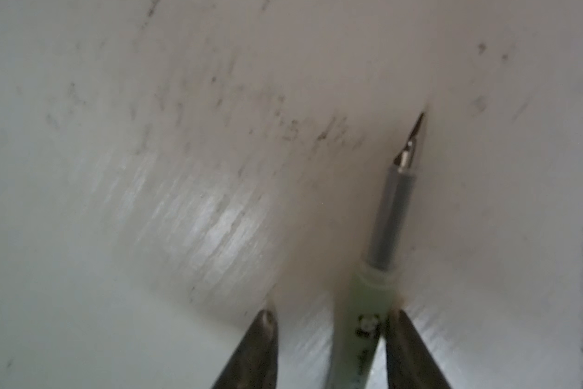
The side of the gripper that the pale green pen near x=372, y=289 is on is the right.
